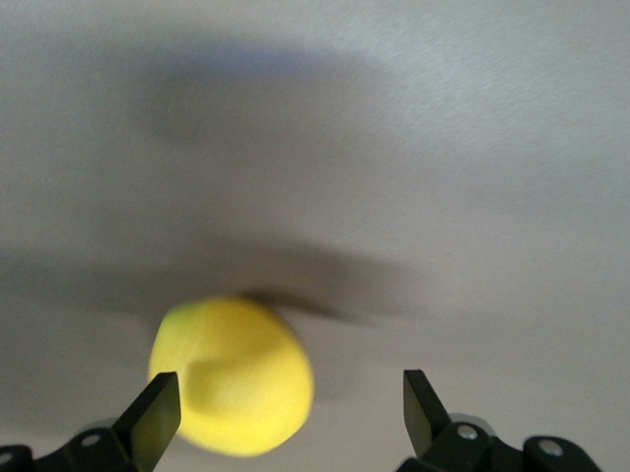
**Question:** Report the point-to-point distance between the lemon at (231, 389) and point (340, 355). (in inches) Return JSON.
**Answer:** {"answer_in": 2.6}

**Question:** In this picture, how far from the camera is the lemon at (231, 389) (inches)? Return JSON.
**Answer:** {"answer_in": 6.3}

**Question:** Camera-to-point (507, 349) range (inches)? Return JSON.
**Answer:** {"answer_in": 7.9}

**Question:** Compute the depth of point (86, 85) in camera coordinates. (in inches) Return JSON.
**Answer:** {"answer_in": 6.1}

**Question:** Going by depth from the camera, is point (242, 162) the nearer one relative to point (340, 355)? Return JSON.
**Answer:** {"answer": true}

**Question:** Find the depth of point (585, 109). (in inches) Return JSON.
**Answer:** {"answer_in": 6.0}

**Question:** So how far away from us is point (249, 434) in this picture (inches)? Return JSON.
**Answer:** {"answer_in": 6.5}

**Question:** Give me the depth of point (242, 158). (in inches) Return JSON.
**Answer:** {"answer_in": 6.5}

